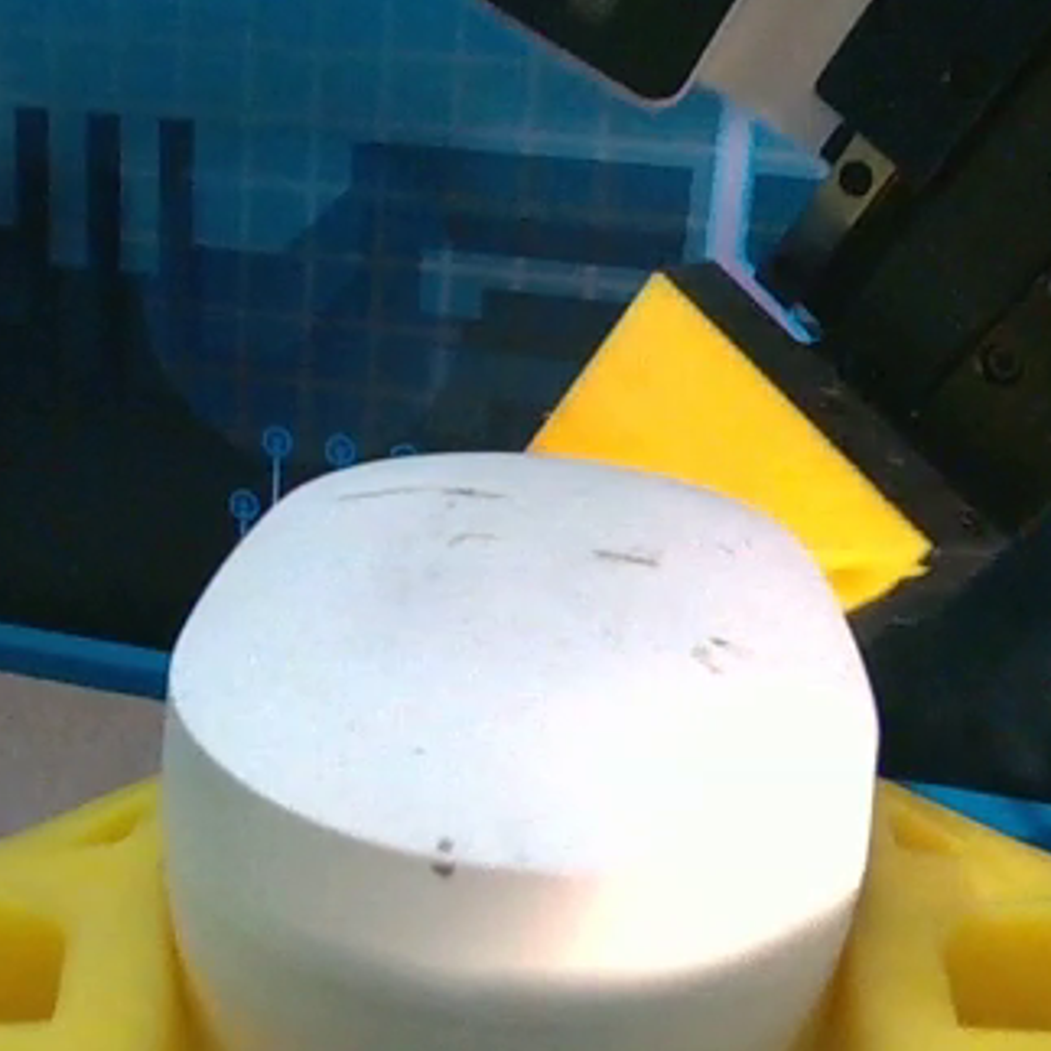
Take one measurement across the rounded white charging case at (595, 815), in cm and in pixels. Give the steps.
Actual size ≈ 3.6 cm
Opposite edges: (164, 815), (867, 815)
Apparent size = 867 − 164 = 703 px
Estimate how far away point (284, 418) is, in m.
0.69
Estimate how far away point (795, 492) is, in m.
0.17
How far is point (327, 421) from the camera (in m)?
0.69
